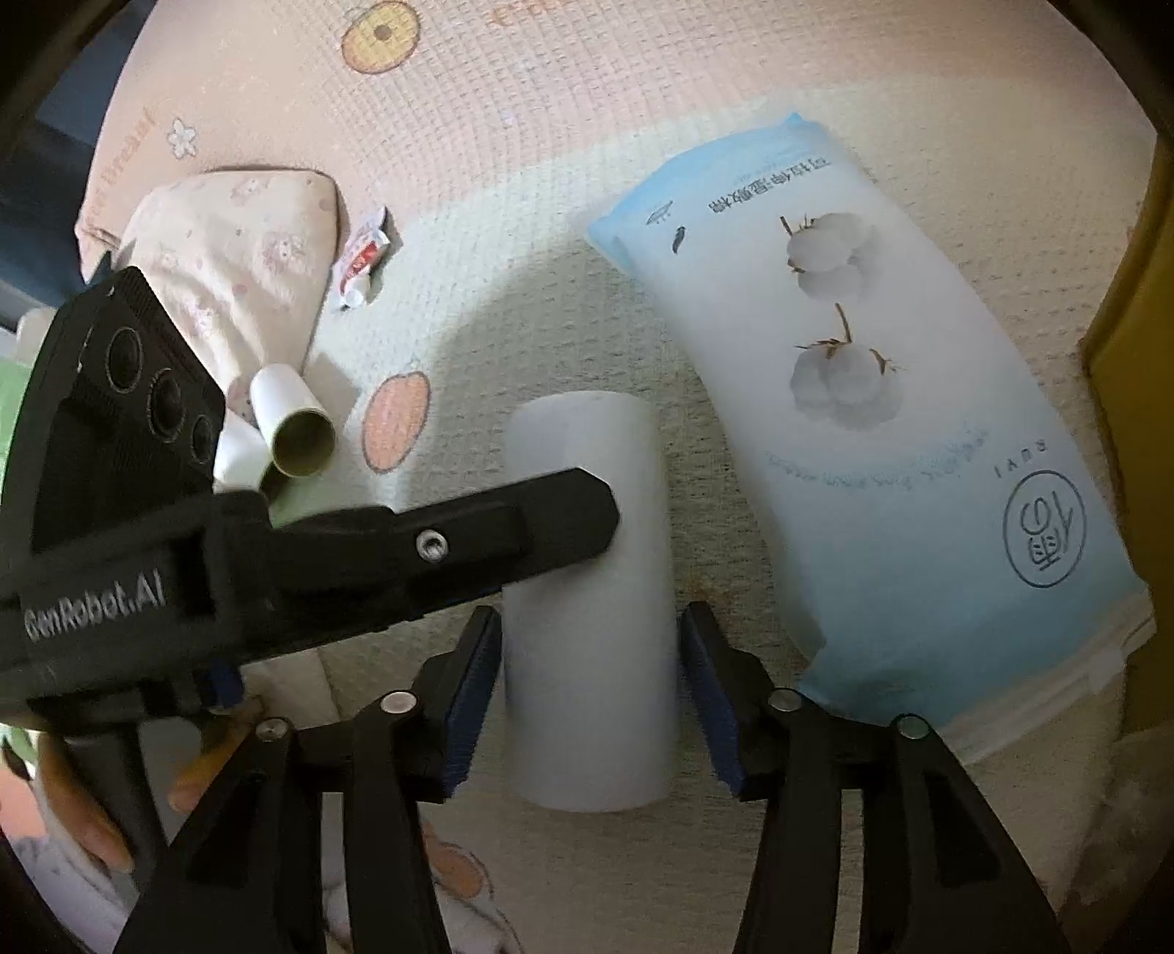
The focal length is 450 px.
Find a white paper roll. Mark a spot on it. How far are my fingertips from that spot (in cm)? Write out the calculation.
Where the fingertips would meet: at (591, 611), depth ≈ 12.9 cm
White paper roll: at (588, 630), depth ≈ 9.6 cm
Forward = object depth - fingertip depth = 9.6 - 12.9 = -3.3 cm
Right of the fingertips ≈ -0.1 cm
Down from the fingertips ≈ -0.5 cm
Straight-line distance = √(forward² + right² + down²) = √((-3.3)² + (-0.1)² + (-0.5)²) = 3.3 cm
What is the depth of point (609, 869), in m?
0.116
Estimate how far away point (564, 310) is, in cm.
17.2
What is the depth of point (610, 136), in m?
0.186
